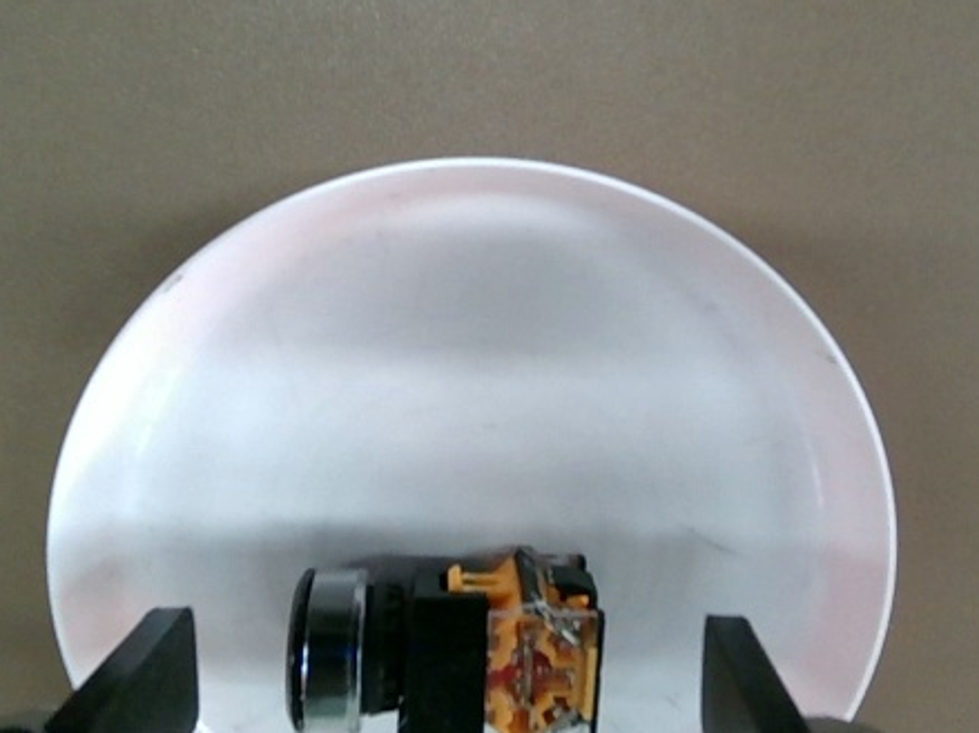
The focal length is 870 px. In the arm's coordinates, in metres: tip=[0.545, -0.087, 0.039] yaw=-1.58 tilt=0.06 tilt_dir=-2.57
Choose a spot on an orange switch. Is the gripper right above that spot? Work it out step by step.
Orange switch: at (456, 651)
Spot straight below the gripper: (459, 568)
Gap right in the picture ≈ -0.001 m
Gap up in the picture ≈ -0.014 m
Picture right, in the arm's axes = (cos(yaw), sin(yaw)) = (cos(-1.58), sin(-1.58)) = (-0.009, -1.000)
Picture up, in the arm's axes = (-sin(yaw), cos(yaw)) = (1.000, -0.009)
Move = gap right × picture right + gap up × picture up = -0.001 × (-0.009, -1.000) + (-0.014) × (1.000, -0.009) = (-0.014, 0.001) m
New position = tip + move = (0.545, -0.087) + (-0.014, 0.001) = (0.531, -0.086) m
Distance to move = √((-0.014)² + 0.001²) = 0.014 m
Lined up (within 0.02 m)? 0.014 < 0.02, so yes
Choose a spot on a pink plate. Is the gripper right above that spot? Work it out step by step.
Pink plate: at (464, 353)
Spot straight below the gripper: (459, 568)
Gap right in the picture ≈ 0.002 m
Gap up in the picture ≈ 0.046 m
Picture right, in the arm's axes = (cos(yaw), sin(yaw)) = (cos(-1.58), sin(-1.58)) = (-0.009, -1.000)
Picture up, in the arm's axes = (-sin(yaw), cos(yaw)) = (1.000, -0.009)
Move = gap right × picture right + gap up × picture up = 0.002 × (-0.009, -1.000) + 0.046 × (1.000, -0.009) = (0.046, -0.002) m
New position = tip + move = (0.545, -0.087) + (0.046, -0.002) = (0.591, -0.089) m
Distance to move = √(0.046² + (-0.002)²) = 0.046 m
Lined up (within 0.02 m)? 0.046 ≥ 0.02, so no
